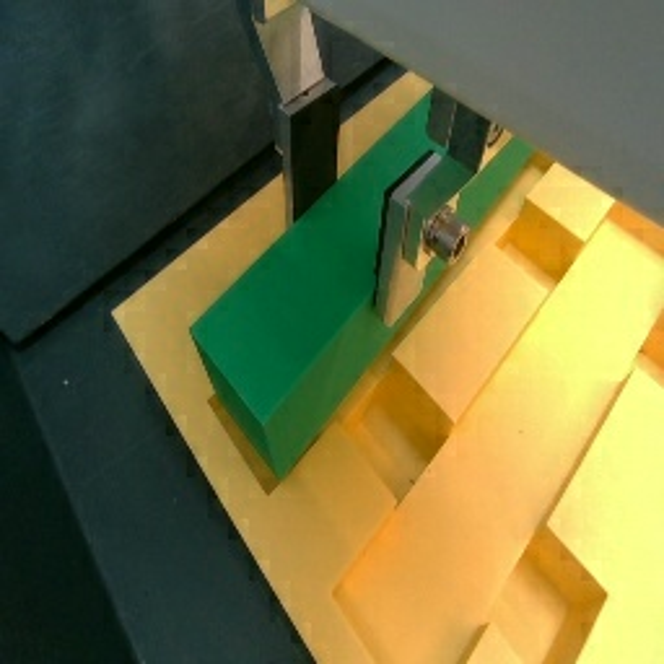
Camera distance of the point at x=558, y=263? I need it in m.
approx. 0.208 m
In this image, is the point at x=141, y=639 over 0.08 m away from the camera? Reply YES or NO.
YES
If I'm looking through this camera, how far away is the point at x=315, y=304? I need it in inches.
approx. 5.3 in
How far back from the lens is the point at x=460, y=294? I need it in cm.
approx. 18.2 cm
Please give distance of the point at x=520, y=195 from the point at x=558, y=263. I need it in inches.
approx. 1.4 in
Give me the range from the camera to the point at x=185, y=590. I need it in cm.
approx. 18.2 cm
